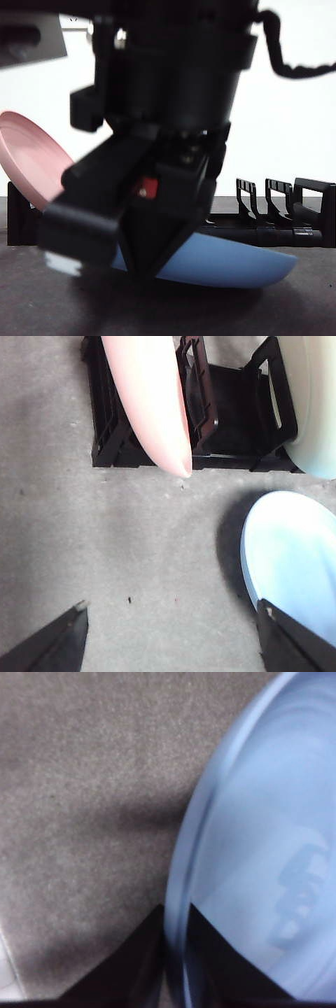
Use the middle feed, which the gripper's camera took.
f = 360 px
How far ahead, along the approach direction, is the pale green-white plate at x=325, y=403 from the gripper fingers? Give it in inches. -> Around 6.8 inches.
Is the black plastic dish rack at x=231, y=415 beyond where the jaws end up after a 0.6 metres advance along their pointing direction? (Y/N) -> N.
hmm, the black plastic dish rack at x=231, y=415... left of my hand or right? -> Right.
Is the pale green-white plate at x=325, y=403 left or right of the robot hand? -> Right.
